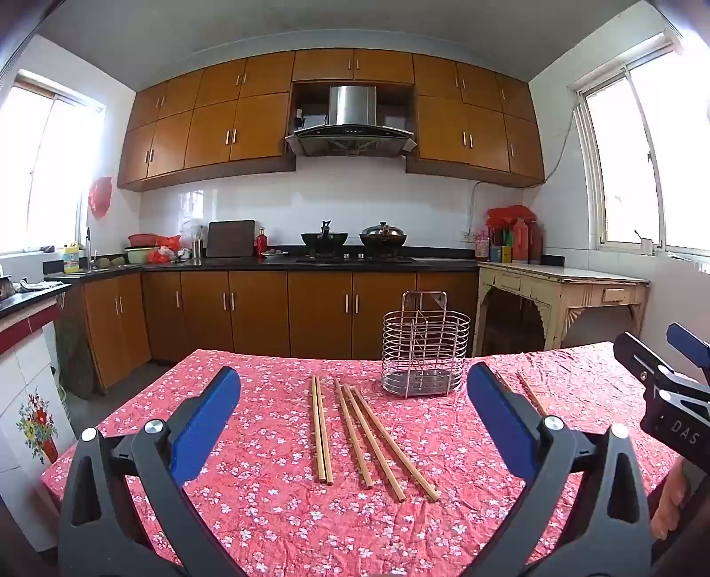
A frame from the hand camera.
distance camera the floral tablecloth near [266, 511]
Give it in m. -> 0.19 m.
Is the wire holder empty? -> Yes, the wire holder has nothing in it.
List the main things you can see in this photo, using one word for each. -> Cabinets, windows, hood, wok, counter, table, tablecloth, chopsticks, basket, bottles, gripper
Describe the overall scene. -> This is a bright room for cooking, with brown cupboards along the far wall and daylight coming in from both sides. In front is a covered work surface with several thin sticks and a metal holder on it. Dark robotic jaws with blue pads reach in from the bottom of the view.
